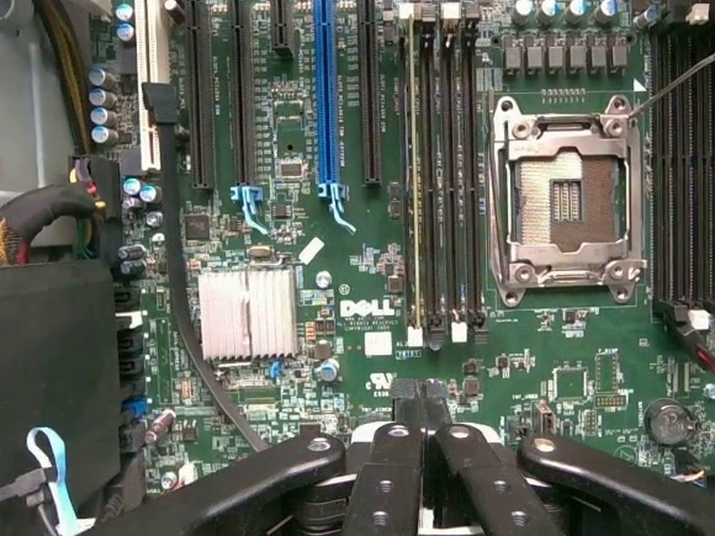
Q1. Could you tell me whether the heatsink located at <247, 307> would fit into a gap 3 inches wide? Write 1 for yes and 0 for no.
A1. 1

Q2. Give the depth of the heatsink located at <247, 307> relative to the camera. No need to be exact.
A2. 9 inches, roughly.

